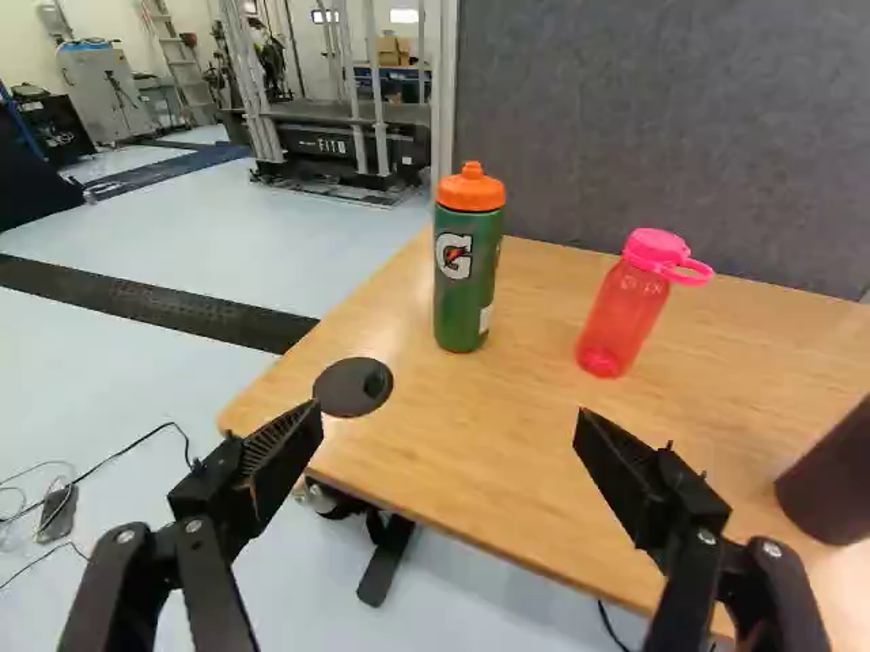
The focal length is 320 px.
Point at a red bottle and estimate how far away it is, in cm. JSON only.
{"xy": [632, 295], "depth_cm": 33.8}
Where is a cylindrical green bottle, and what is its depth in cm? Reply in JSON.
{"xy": [469, 204], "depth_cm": 30.6}
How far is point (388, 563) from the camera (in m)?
0.84
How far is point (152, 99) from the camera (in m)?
4.61
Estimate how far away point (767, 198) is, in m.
0.55
